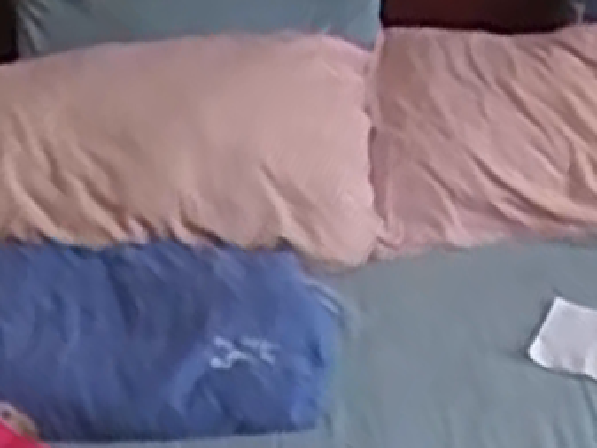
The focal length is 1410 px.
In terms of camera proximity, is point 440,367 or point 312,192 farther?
point 312,192

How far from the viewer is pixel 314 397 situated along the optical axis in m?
1.522

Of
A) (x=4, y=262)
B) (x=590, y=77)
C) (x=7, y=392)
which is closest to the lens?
(x=7, y=392)

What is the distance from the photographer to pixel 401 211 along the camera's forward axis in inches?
71.54

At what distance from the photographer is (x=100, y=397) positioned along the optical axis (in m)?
1.538

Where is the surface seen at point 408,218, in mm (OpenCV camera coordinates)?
(141, -7, 1814)

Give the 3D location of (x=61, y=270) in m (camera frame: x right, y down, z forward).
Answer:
(-0.279, 0.055, 1.699)

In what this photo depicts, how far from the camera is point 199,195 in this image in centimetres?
173.4

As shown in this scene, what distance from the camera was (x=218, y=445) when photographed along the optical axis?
4.848 ft

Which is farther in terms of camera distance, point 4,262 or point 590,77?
point 590,77

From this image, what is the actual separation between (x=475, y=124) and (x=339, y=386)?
479 millimetres

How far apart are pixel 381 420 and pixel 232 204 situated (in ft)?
1.247

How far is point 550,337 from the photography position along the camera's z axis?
1.634 metres

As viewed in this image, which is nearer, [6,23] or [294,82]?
[294,82]

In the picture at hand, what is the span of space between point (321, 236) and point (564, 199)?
0.317 metres

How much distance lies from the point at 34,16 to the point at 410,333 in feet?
2.515

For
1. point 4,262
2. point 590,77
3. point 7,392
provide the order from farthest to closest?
point 590,77, point 4,262, point 7,392

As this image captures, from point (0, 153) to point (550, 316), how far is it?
2.224ft

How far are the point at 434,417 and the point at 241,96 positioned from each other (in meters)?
0.515

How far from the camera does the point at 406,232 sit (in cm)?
181.7

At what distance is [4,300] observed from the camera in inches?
65.57

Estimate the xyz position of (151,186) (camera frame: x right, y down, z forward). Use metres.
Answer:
(-0.176, -0.044, 1.729)

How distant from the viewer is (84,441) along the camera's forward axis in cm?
150.3
